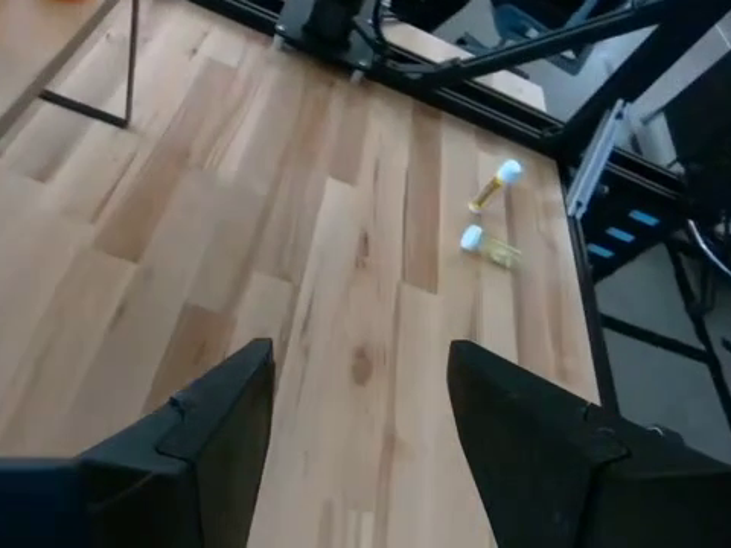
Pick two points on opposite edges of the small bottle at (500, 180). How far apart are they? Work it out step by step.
Physical span ~ 7.6 cm
Edge pixels: (471, 210), (518, 163)
Span in the image = sqrt((518 - 471)**2 + (210 - 163)**2) = 66 px
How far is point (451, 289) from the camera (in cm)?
48.8
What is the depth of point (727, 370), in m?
1.90
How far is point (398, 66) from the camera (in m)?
0.63
